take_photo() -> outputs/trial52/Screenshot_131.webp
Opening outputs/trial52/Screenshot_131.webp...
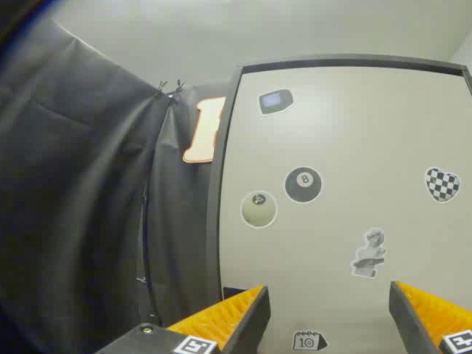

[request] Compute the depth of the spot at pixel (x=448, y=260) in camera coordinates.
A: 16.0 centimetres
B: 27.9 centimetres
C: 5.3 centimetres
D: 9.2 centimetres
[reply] A: 16.0 centimetres
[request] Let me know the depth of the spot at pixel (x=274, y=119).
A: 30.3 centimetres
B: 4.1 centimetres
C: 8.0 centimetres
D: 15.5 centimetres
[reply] A: 30.3 centimetres
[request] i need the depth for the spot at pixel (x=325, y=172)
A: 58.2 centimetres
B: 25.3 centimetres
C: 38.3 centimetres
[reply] B: 25.3 centimetres
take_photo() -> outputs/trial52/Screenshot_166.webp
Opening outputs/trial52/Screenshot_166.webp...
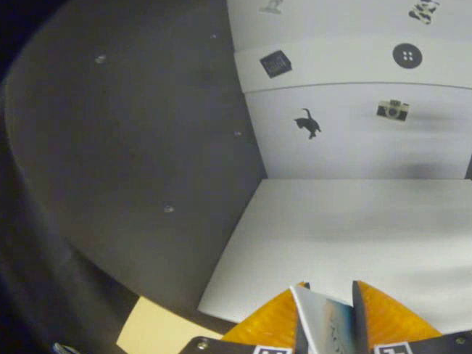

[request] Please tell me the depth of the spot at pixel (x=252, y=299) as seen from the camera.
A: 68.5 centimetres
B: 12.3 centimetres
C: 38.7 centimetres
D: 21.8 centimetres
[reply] D: 21.8 centimetres
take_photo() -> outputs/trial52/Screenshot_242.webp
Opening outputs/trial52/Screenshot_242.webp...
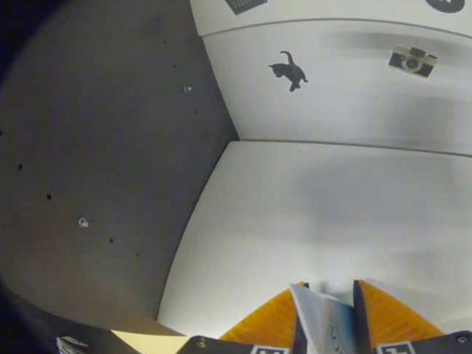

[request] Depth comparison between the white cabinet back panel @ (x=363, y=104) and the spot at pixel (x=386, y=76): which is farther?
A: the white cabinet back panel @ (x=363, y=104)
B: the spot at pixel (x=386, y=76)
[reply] A: the white cabinet back panel @ (x=363, y=104)
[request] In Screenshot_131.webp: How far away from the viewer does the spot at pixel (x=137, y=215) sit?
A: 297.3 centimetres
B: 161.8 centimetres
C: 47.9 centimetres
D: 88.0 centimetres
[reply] D: 88.0 centimetres
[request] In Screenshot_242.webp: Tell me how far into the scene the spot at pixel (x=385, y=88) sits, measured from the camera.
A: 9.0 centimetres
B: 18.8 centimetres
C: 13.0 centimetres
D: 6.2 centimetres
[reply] B: 18.8 centimetres
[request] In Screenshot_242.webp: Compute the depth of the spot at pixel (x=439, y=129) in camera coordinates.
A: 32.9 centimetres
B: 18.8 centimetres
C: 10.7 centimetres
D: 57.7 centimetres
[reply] B: 18.8 centimetres
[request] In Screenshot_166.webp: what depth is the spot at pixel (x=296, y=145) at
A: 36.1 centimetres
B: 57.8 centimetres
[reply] A: 36.1 centimetres
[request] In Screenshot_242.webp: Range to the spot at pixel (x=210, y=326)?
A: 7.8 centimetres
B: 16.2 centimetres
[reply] B: 16.2 centimetres
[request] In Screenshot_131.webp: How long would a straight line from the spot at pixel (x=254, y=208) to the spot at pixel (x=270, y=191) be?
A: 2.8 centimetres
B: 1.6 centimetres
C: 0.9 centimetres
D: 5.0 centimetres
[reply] A: 2.8 centimetres
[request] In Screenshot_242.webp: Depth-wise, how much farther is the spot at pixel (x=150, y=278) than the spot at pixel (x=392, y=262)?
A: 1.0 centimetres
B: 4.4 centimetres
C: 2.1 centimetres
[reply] B: 4.4 centimetres
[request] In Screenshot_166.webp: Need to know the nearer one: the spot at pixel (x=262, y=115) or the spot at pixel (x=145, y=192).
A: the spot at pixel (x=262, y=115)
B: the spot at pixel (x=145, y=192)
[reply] B: the spot at pixel (x=145, y=192)
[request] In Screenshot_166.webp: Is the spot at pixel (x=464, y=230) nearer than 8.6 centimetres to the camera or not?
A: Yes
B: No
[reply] B: No
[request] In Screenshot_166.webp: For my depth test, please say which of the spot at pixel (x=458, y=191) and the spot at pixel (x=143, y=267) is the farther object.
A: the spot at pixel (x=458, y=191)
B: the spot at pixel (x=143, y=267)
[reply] A: the spot at pixel (x=458, y=191)
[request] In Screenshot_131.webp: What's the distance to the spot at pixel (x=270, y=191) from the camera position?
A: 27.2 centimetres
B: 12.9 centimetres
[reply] A: 27.2 centimetres
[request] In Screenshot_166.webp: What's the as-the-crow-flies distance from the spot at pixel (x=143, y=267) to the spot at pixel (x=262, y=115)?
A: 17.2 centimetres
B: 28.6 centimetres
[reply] B: 28.6 centimetres
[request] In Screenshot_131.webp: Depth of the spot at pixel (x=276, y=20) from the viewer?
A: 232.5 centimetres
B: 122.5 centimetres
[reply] B: 122.5 centimetres
